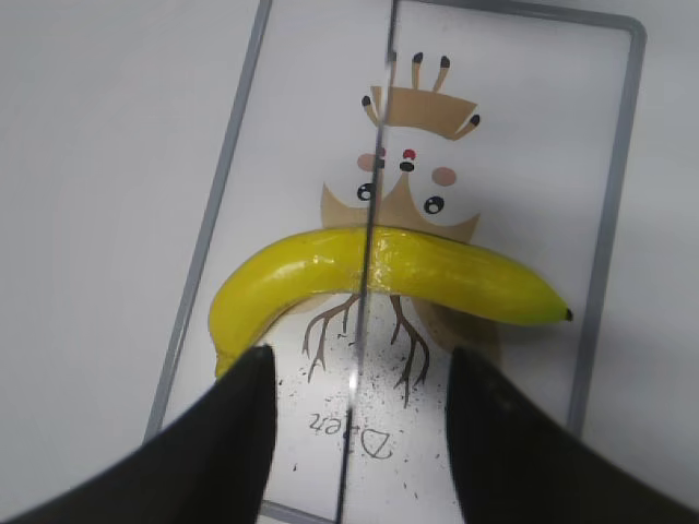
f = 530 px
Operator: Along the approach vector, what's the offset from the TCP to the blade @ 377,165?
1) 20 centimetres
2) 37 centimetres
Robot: 1)
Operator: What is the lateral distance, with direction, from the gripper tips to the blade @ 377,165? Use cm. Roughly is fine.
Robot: 1 centimetre to the right
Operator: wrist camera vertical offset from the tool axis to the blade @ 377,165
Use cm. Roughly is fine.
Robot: 1 centimetre up
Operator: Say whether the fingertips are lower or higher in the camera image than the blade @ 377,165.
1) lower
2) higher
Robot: 1)
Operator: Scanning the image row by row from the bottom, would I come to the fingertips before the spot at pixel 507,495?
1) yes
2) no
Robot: 2)
